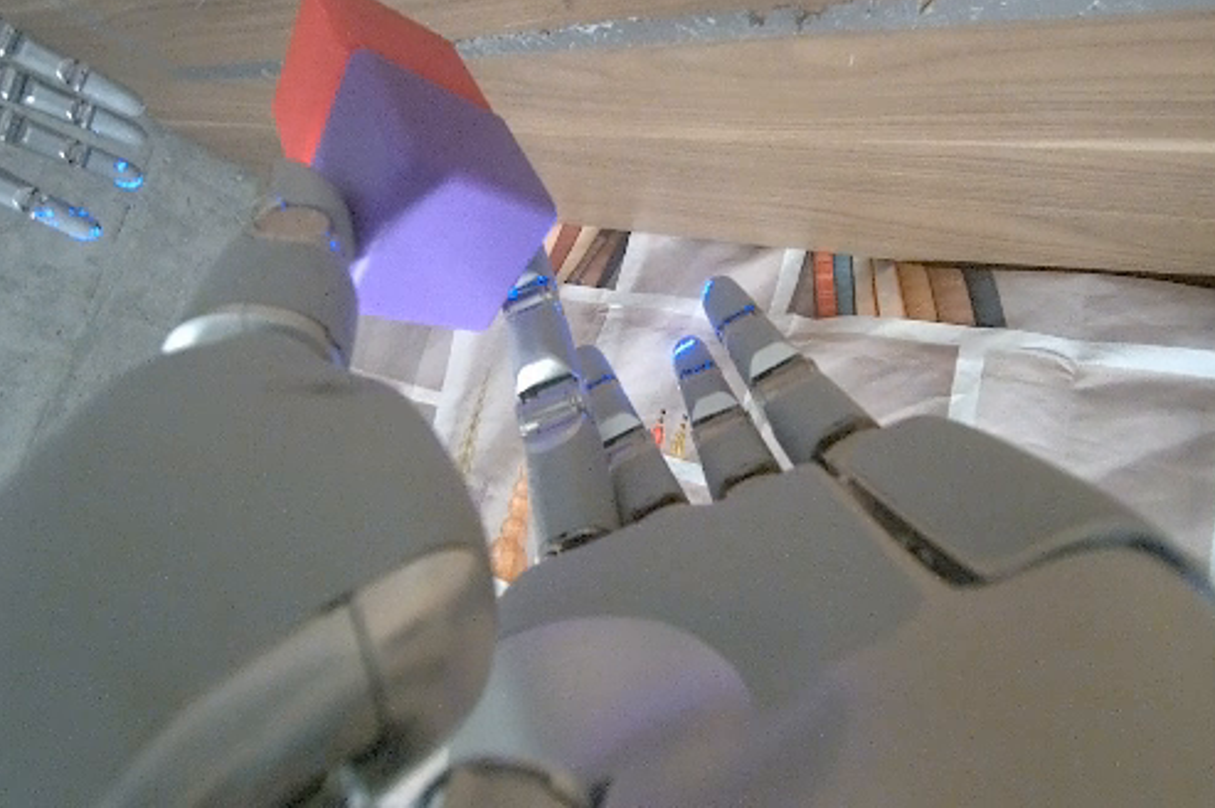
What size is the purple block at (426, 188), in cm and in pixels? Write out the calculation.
Real size: about 5.3 cm
Edge pixels: (364, 314), (469, 105)
Size in pixels = sqrt((469 - 364)^2 + (314 - 105)^2) = 234 px
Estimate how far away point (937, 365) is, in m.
0.442
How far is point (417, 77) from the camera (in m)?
0.132
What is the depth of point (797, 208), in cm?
46.1
